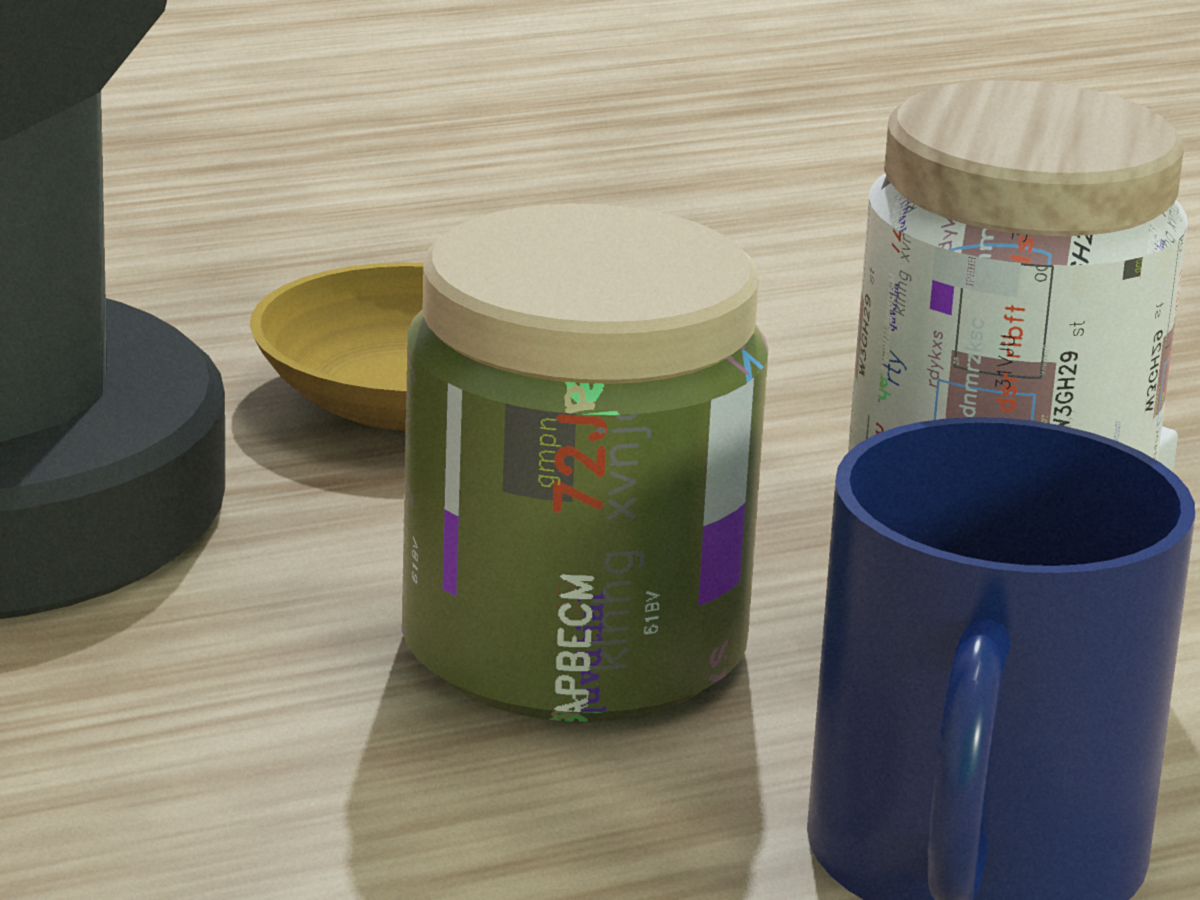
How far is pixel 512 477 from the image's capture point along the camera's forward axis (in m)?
0.731

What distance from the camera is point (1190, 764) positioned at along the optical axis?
2.478 ft

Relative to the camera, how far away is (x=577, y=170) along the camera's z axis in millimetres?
1100

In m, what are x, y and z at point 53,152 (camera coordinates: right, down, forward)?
(-0.131, -0.071, 0.785)

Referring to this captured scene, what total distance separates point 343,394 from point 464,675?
0.141m

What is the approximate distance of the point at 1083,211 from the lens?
725mm

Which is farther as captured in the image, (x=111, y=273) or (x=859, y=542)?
(x=111, y=273)

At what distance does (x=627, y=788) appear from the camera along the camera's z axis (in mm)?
735

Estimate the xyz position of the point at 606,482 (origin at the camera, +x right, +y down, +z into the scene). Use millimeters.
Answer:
(1, 7, 729)

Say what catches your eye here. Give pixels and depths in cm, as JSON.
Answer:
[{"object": "jar", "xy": [582, 460], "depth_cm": 72.6}]

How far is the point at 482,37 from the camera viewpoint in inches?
48.32

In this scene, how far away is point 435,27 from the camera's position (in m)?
1.236

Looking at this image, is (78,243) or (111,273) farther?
(111,273)

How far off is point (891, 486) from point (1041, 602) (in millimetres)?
68

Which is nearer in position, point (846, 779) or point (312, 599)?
point (846, 779)

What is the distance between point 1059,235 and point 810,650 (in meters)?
0.129

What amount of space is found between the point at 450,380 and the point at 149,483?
10.6 cm

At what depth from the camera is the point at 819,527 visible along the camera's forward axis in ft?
2.822
